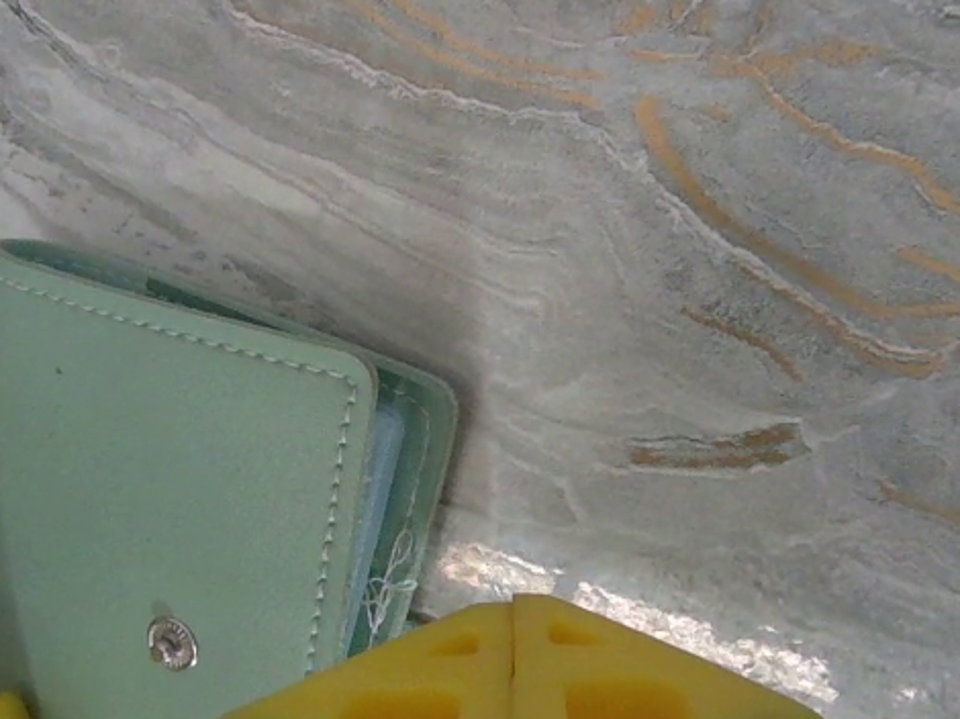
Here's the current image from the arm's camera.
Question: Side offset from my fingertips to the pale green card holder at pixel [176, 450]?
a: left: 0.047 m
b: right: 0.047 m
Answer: a: left: 0.047 m

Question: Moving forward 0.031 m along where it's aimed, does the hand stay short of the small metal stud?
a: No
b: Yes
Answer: a: No

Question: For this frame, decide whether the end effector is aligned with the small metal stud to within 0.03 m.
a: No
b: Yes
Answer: a: No

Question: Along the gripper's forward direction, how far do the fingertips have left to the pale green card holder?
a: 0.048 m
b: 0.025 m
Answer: b: 0.025 m

